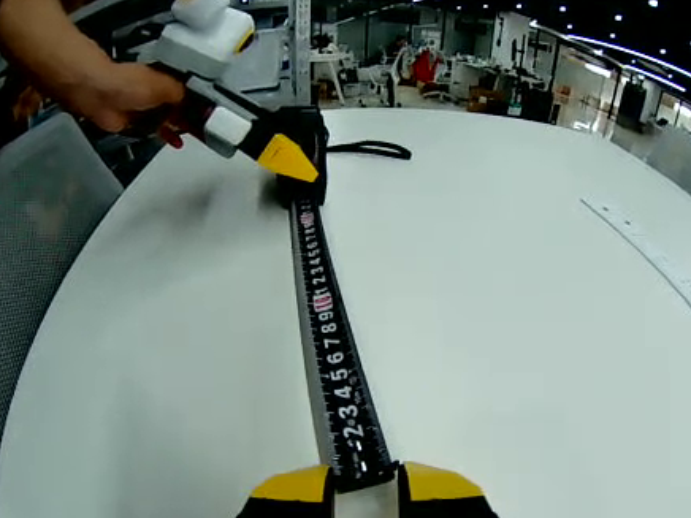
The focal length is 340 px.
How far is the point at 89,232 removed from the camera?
32.9 centimetres

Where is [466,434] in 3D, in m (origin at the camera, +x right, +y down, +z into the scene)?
(0.055, 0.079, 0.130)

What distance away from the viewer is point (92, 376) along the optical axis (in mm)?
155

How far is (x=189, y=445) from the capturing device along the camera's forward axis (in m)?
0.13

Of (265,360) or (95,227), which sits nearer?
(265,360)

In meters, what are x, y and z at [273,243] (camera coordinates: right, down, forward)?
(-0.056, -0.013, 0.255)

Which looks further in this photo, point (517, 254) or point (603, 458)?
point (517, 254)

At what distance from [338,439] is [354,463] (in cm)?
1.2

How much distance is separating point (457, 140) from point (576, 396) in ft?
1.43

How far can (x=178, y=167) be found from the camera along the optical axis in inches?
16.70

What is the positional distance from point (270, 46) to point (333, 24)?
4.43 metres

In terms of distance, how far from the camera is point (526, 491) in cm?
10.4

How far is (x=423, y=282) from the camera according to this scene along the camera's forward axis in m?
0.21

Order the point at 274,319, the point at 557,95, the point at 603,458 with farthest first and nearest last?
the point at 557,95, the point at 274,319, the point at 603,458

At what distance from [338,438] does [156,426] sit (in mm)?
96

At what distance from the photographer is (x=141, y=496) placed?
0.10 metres

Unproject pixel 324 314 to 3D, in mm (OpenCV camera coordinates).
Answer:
(-12, 30, 179)

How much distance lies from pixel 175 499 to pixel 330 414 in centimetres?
8.4

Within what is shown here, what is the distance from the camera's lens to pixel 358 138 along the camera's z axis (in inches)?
18.61

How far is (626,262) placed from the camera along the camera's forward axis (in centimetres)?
24.1

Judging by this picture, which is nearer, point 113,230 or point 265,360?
point 265,360

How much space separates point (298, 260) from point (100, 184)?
1.147 ft

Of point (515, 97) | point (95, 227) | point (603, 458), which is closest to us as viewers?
point (603, 458)
